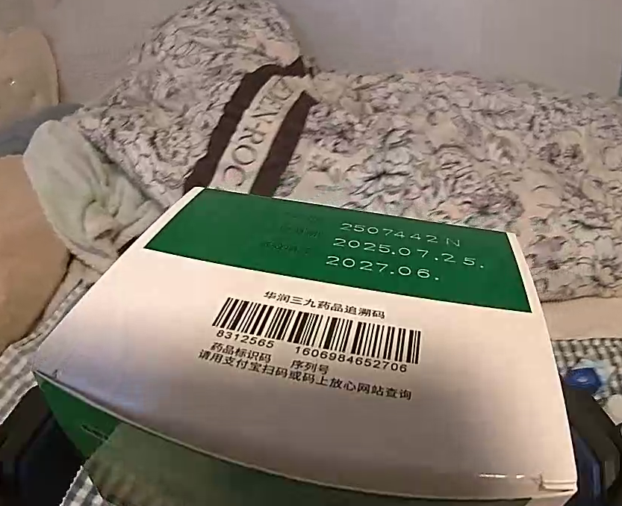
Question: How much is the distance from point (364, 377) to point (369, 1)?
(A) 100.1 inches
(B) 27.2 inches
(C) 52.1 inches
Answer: (C)

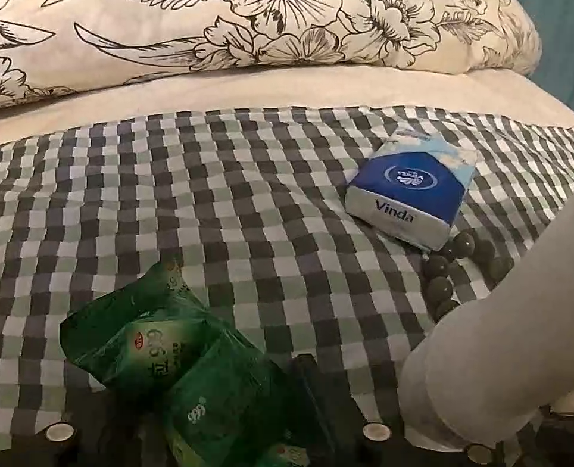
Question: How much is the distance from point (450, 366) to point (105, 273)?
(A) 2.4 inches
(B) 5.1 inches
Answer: (B)

